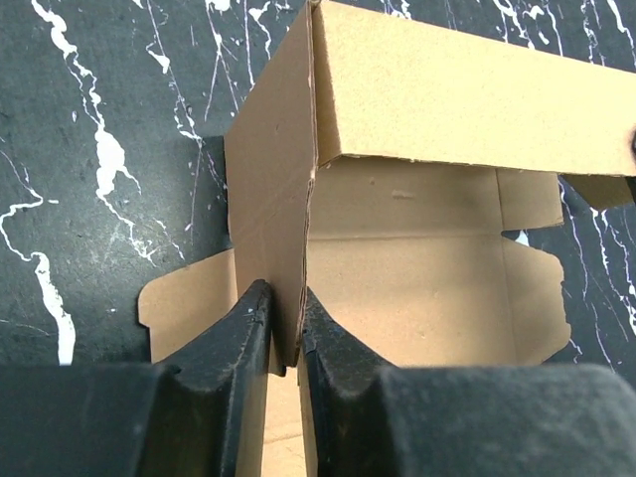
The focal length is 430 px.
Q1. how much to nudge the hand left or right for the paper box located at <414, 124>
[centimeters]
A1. Right by 3.9 centimeters.

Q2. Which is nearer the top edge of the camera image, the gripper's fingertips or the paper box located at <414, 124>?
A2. The paper box located at <414, 124>.

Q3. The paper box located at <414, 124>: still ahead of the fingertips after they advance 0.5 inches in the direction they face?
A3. Yes.

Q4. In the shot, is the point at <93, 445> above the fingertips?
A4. No.

